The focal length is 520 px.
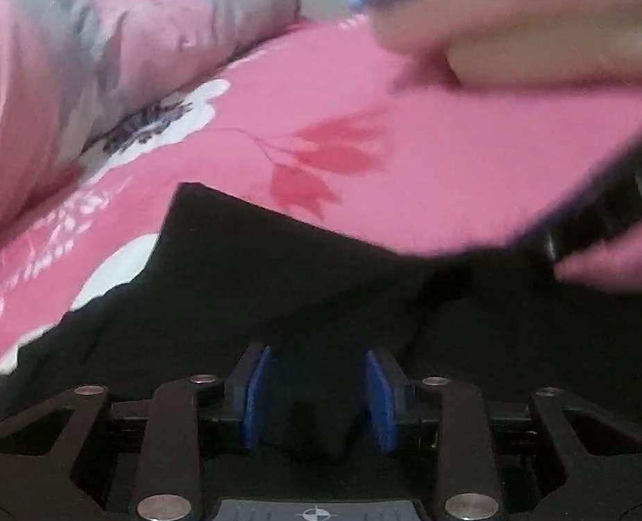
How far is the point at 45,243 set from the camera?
42.4 cm

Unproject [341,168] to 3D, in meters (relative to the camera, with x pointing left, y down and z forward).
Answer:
(-0.014, -0.066, 0.366)

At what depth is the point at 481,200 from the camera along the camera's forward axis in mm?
284

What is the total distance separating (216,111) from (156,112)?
136 millimetres

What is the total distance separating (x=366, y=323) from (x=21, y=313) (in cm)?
27.8

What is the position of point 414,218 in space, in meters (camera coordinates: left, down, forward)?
(-0.053, -0.024, 0.291)

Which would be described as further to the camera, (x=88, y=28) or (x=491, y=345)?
(x=88, y=28)

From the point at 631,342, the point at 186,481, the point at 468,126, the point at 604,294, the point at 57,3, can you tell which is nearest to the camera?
the point at 186,481

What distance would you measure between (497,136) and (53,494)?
13.26 inches

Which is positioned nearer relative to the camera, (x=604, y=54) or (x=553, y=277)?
(x=553, y=277)

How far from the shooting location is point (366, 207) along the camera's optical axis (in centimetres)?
31.6

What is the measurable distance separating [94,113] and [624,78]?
1.809 ft

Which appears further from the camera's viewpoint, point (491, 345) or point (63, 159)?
point (63, 159)

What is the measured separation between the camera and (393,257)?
0.781ft

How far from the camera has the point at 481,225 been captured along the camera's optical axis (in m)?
0.266

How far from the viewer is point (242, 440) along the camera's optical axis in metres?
0.099

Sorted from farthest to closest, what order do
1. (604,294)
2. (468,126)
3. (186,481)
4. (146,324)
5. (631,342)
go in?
(468,126) → (146,324) → (604,294) → (631,342) → (186,481)

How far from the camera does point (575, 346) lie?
0.585 ft

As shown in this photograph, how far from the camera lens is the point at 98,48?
553 millimetres

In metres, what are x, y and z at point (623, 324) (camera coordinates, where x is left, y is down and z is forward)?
(-0.118, 0.026, 0.179)

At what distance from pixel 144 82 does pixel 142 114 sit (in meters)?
0.045

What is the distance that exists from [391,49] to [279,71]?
9.99 inches
